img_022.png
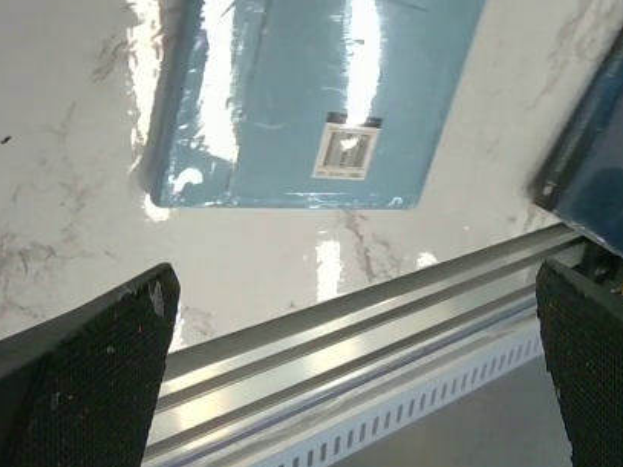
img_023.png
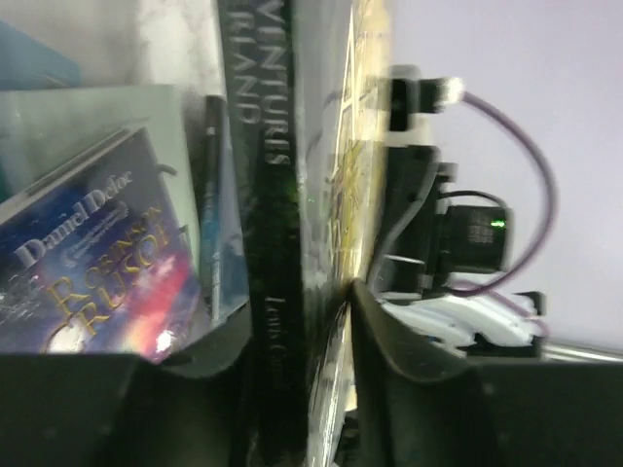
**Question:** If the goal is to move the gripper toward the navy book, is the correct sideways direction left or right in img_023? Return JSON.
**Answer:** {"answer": "left"}

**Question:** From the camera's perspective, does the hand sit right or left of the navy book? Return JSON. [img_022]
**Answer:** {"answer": "left"}

